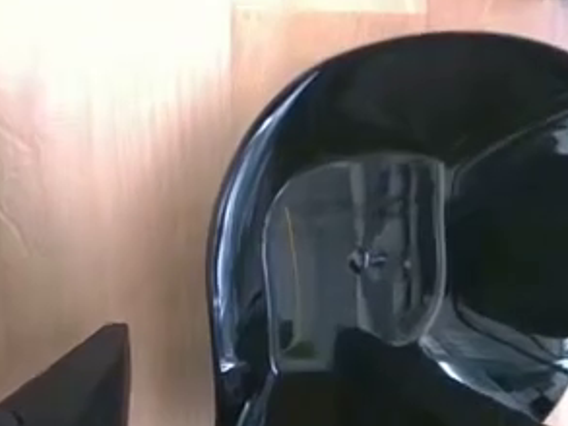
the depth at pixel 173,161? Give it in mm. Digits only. 121
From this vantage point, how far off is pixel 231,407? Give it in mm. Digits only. 104
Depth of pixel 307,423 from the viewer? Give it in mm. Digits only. 112
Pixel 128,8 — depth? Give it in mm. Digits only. 114
